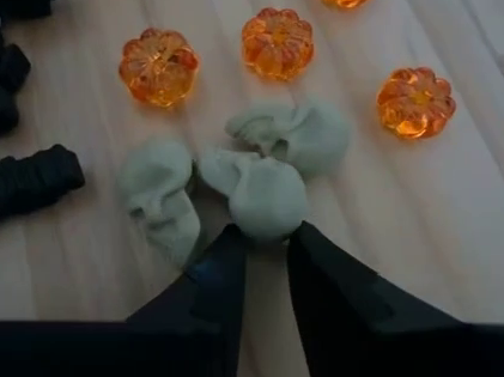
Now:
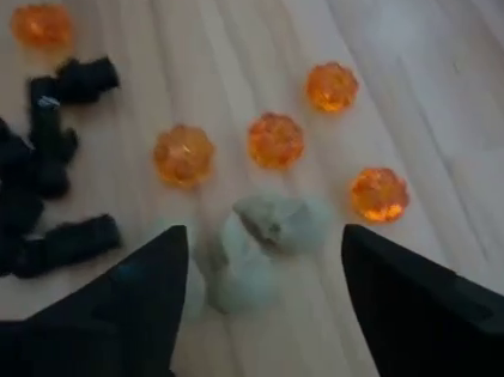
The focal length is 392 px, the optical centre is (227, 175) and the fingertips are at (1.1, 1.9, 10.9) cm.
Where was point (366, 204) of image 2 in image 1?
[397, 116]
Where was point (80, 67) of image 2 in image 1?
out of view
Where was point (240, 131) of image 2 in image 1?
[231, 36]
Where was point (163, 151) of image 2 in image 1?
[130, 62]
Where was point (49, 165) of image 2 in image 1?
out of view
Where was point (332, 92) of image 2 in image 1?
out of view
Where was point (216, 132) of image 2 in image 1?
[200, 39]
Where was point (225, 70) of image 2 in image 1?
out of view
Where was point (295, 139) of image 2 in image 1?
[300, 39]
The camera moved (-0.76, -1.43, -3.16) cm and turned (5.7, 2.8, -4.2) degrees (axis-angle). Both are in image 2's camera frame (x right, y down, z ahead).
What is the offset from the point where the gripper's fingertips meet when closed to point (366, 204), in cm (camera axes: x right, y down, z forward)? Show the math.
Match in image 1: (397, 116)
Lens distortion: small
Without the rotation = (397, 116) rotated by (-5.7, -2.8, 4.2) degrees = (376, 168)
Shift in y = 168 - 204 = -36 px
Pixels from centre = 168 - 175 = -7 px
Depth = (focal length * move down - pixels from centre * move ahead) / shift = (392 * (-1.43) - (-7) * (-3.16)) / (-36) = (-560.56 - 22.12) / (-36) = -582.68 / (-36) = 16.2 cm
Right of the camera = (x - centre x) * depth / focal length = (366 - 227) * 16.2 / 392 = 5.7 cm
Down from the camera = (y - centre y) * depth / focal length = (204 - 175) * 16.2 / 392 = 1.2 cm
From the fingertips = (right, down, depth) - fingertips = (5.7, 1.2, 16.2) - (1.1, 1.9, 10.9) = (4.6, -0.7, 5.3) cm
Between the fingers? no
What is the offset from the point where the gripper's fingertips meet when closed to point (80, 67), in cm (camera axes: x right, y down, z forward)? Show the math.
Match in image 1: out of view, so can't triangulate
Depth: about 14.9 cm
Right of the camera = (x - centre x) * depth / focal length = (80 - 227) * 14.9 / 392 = -5.6 cm
Down from the camera = (y - centre y) * depth / focal length = (67 - 175) * 14.9 / 392 = -4.1 cm
From the fingertips = (right, down, depth) - fingertips = (-5.6, -4.1, 14.9) - (1.1, 1.9, 10.9) = (-6.7, -6.0, 4.0) cm
Between the fingers? no
